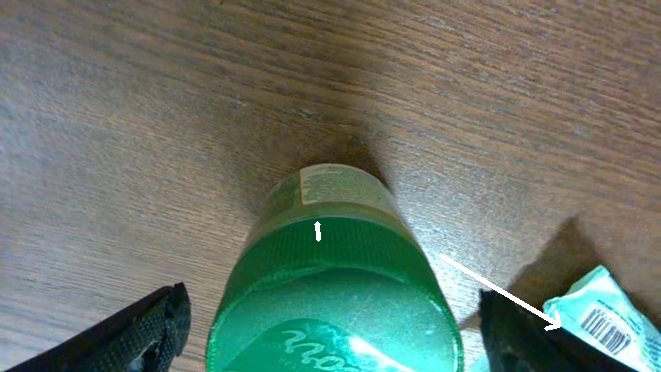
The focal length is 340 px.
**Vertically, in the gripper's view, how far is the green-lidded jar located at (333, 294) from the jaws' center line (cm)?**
Estimate: 1.9 cm up.

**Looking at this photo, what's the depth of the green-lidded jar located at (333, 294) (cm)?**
It's about 7.3 cm away.

